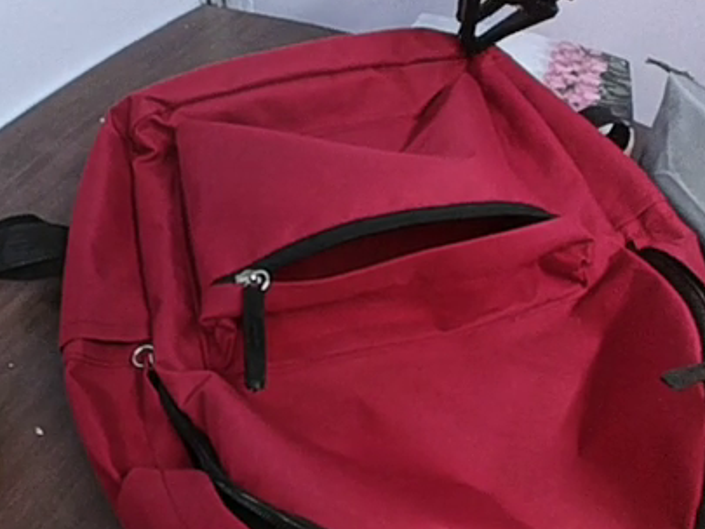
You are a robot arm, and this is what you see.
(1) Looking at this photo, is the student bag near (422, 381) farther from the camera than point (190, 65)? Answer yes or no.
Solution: No.
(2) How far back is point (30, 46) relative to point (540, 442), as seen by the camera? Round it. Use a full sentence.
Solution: Relative to point (540, 442), point (30, 46) is further back by 0.24 m.
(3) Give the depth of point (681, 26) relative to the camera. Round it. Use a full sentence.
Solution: Looking through the camera, point (681, 26) is about 0.50 m away.
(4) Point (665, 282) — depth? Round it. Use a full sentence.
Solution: The estimated depth of point (665, 282) from the camera is 0.28 m.
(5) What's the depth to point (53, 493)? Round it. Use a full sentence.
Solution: Point (53, 493) sits 0.25 m from the camera.
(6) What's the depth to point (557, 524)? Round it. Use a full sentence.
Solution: Judging by eye, point (557, 524) is 0.23 m from the camera.
